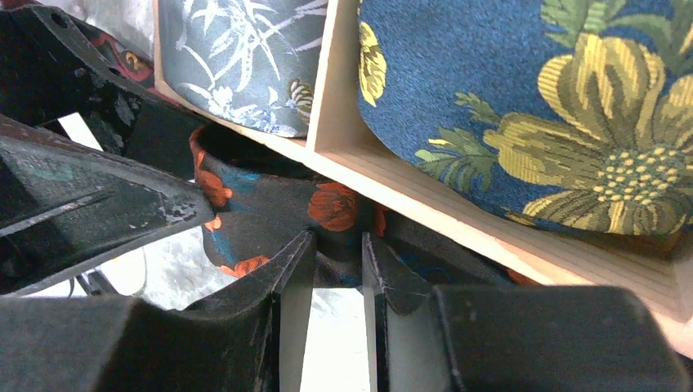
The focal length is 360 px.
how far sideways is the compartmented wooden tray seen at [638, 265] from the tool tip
I'd say 0.080 m right.
